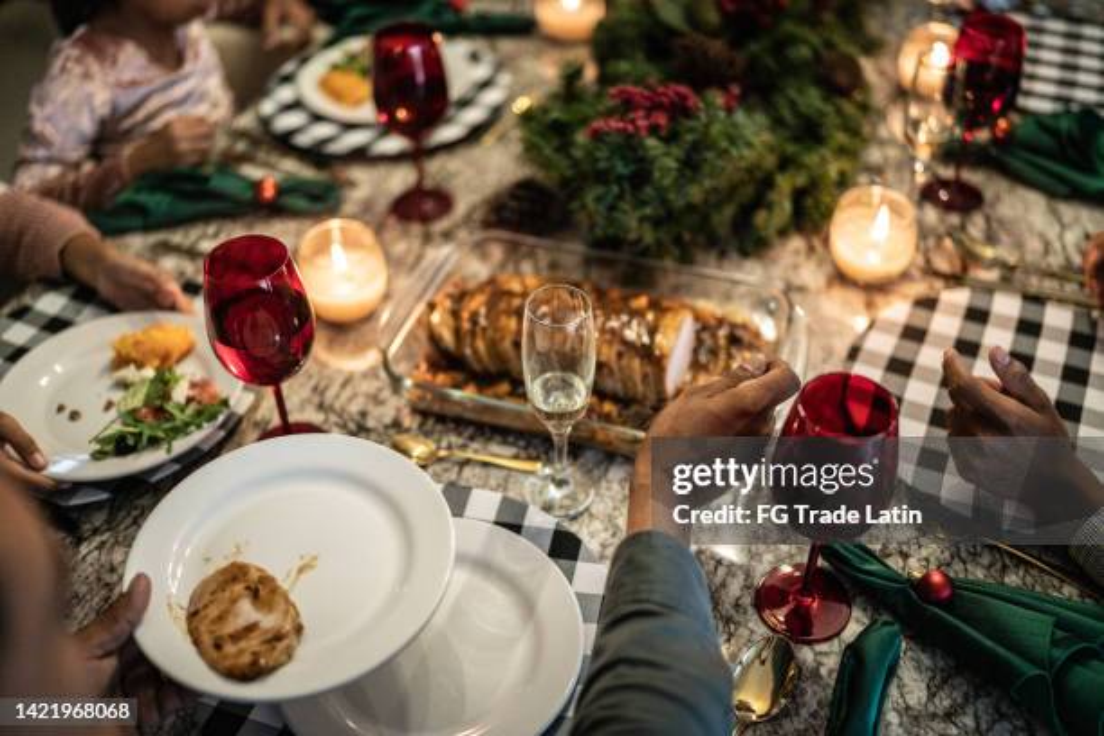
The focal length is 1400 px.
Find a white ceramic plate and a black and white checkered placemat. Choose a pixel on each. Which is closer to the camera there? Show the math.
White ceramic plate: at (291, 533), depth ≈ 106.1 cm
Black and white checkered placemat: at (374, 136), depth ≈ 162.7 cm
Comparison: 106.1 < 162.7
Answer: white ceramic plate
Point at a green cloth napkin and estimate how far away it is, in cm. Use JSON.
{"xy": [206, 199], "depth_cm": 151.5}
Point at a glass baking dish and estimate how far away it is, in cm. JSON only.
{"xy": [569, 267], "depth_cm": 143.6}
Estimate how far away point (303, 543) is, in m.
1.05
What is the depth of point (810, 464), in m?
1.01
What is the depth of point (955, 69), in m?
1.36
